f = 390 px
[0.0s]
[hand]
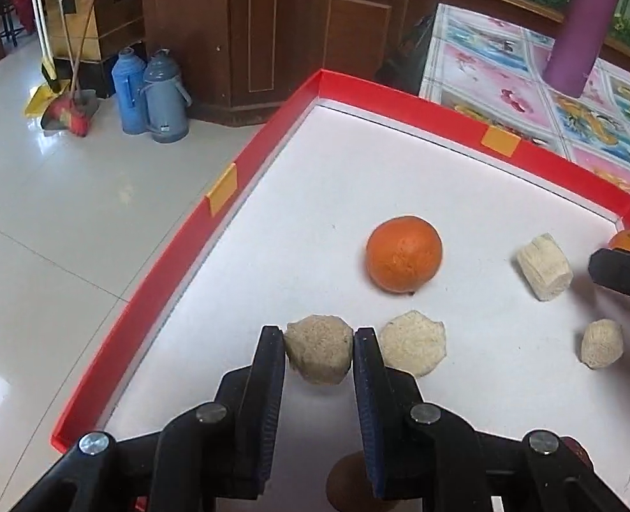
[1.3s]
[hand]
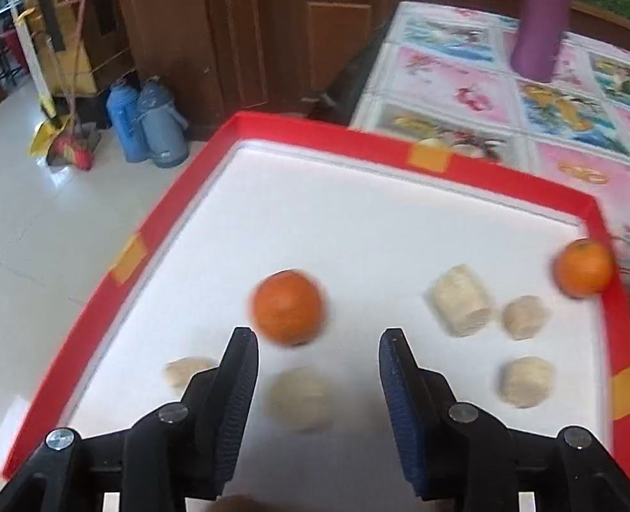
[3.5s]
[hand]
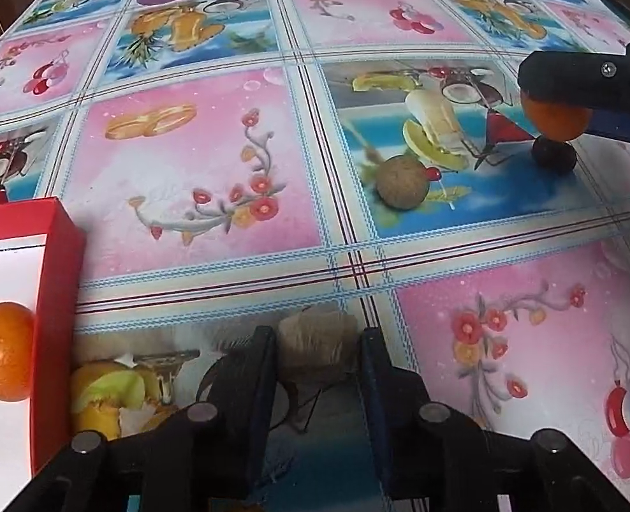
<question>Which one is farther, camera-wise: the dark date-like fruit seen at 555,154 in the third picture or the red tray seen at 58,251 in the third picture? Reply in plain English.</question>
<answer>Between the dark date-like fruit seen at 555,154 in the third picture and the red tray seen at 58,251 in the third picture, the one lying at greater depth is the dark date-like fruit.</answer>
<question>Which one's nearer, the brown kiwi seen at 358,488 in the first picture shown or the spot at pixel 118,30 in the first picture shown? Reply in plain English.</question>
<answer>Of the brown kiwi seen at 358,488 in the first picture shown and the spot at pixel 118,30 in the first picture shown, the camera is closer to the brown kiwi seen at 358,488 in the first picture shown.</answer>
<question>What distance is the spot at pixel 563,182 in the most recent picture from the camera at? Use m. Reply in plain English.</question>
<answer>The distance from the camera to the spot at pixel 563,182 in the most recent picture is 0.176 metres.</answer>
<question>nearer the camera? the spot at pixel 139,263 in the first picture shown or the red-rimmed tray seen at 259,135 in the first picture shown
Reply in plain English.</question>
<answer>Of the spot at pixel 139,263 in the first picture shown and the red-rimmed tray seen at 259,135 in the first picture shown, the camera is closer to the red-rimmed tray seen at 259,135 in the first picture shown.</answer>
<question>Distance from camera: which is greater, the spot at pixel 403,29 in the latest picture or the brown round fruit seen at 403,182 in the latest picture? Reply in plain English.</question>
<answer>Of the spot at pixel 403,29 in the latest picture and the brown round fruit seen at 403,182 in the latest picture, the camera is farther from the spot at pixel 403,29 in the latest picture.</answer>
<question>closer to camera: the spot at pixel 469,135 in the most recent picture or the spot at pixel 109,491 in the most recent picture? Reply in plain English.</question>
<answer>Between the spot at pixel 469,135 in the most recent picture and the spot at pixel 109,491 in the most recent picture, the one that comes first in depth is the spot at pixel 109,491 in the most recent picture.</answer>
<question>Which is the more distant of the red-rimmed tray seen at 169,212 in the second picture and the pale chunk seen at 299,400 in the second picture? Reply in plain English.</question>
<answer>Of the red-rimmed tray seen at 169,212 in the second picture and the pale chunk seen at 299,400 in the second picture, the one sitting further away is the red-rimmed tray.</answer>
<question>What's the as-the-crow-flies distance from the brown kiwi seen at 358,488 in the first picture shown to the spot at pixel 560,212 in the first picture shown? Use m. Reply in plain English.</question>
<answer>The vector from the brown kiwi seen at 358,488 in the first picture shown to the spot at pixel 560,212 in the first picture shown has a length of 0.230 metres.</answer>
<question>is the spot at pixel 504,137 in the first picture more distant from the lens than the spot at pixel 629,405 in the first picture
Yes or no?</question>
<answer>yes</answer>
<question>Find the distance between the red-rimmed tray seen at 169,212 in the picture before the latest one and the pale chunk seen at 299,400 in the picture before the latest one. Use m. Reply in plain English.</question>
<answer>From the red-rimmed tray seen at 169,212 in the picture before the latest one to the pale chunk seen at 299,400 in the picture before the latest one it is 0.126 metres.</answer>
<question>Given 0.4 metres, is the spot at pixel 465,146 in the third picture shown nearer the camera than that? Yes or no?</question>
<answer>yes</answer>
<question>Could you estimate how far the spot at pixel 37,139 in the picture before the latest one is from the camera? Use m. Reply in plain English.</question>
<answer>The camera is separated from the spot at pixel 37,139 in the picture before the latest one by 1.744 metres.</answer>
